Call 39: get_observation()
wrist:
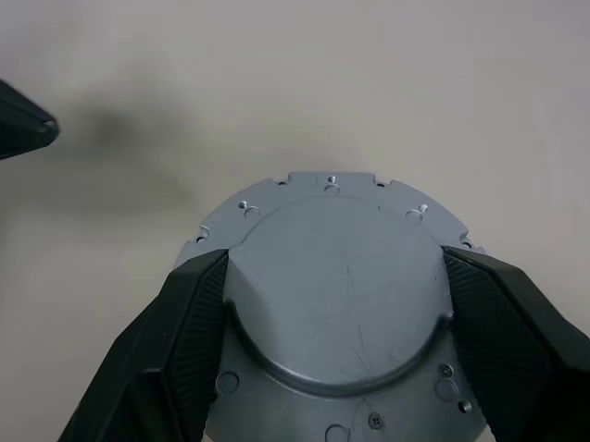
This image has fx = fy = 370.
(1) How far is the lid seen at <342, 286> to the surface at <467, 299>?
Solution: Approximately 2.9 cm
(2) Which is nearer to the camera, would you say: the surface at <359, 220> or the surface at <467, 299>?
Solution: The surface at <467, 299>
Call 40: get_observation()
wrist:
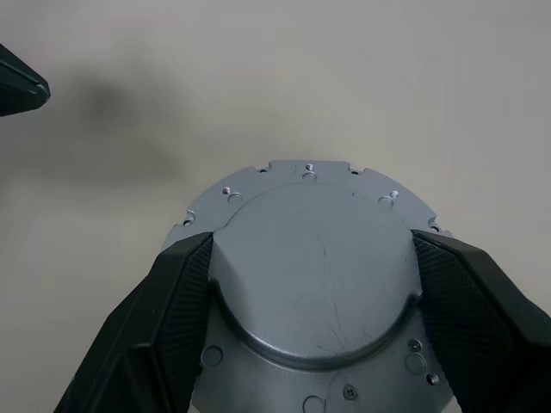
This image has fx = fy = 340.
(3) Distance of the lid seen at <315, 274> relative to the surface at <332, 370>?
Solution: Approximately 2.3 cm
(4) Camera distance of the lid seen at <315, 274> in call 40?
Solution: Approximately 8.8 cm
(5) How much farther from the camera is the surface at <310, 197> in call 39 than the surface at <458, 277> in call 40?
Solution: 3.3 cm
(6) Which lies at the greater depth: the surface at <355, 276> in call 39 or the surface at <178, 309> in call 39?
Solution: The surface at <355, 276> in call 39
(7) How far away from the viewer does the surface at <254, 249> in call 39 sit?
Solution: Approximately 9.6 cm
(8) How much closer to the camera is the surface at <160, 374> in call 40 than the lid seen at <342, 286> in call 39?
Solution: 3.1 cm
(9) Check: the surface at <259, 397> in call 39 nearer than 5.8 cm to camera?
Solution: No
